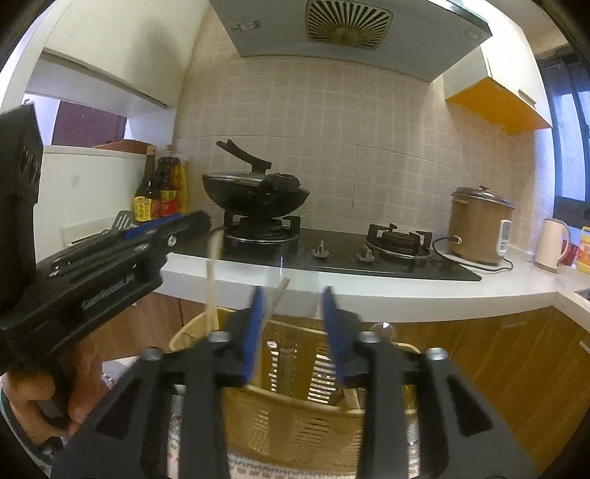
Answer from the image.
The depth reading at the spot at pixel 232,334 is 8.4 cm.
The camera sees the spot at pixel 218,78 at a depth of 78.8 cm.
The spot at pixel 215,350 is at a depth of 7.2 cm.
